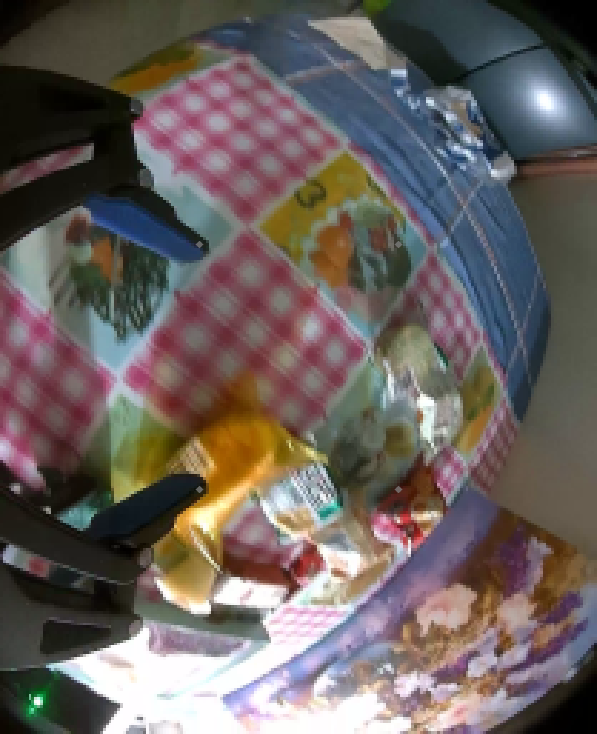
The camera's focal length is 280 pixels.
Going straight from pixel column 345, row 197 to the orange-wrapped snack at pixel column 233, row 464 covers 199 millimetres.
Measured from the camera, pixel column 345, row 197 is 184 millimetres away.
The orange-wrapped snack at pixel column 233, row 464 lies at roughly 135 millimetres from the camera.
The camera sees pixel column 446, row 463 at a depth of 272 millimetres.
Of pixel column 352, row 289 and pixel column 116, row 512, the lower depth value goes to pixel column 116, row 512.
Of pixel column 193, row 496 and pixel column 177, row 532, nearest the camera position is pixel column 193, row 496.
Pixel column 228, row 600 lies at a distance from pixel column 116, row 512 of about 172 millimetres.
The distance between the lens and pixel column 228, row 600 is 167 millimetres.
